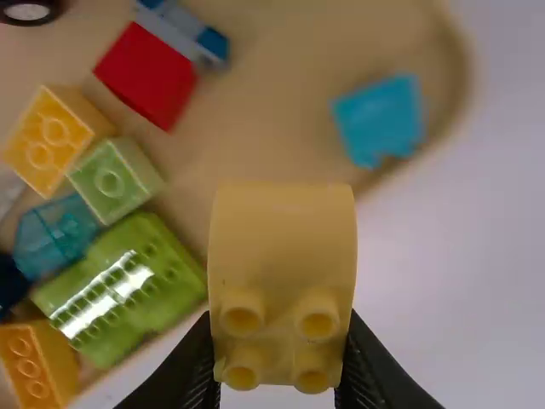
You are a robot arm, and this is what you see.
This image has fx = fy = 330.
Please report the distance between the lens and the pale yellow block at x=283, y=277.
7.6 cm.
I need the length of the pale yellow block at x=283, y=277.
5.2 cm.
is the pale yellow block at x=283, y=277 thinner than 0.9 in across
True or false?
False.
